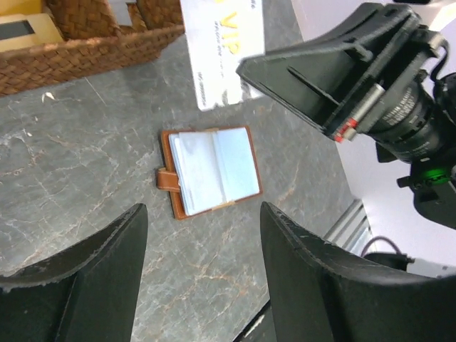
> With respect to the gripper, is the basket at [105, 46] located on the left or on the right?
Left!
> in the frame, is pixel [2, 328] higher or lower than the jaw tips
In the frame, pixel [2, 328] appears lower than the jaw tips.
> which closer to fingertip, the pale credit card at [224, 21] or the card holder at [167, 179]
Closest is the pale credit card.
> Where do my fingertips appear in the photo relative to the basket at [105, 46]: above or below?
In the photo, the fingertips are below the basket at [105, 46].
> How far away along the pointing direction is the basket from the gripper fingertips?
Around 0.15 m forward.
